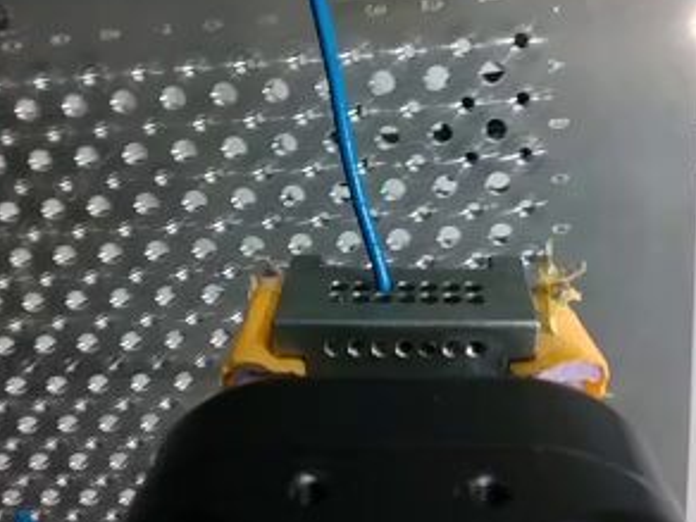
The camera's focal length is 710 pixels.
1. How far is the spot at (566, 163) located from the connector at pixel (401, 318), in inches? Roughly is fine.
7 inches
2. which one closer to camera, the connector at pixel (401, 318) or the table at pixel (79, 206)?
the connector
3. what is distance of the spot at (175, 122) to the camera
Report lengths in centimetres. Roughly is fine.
28 centimetres
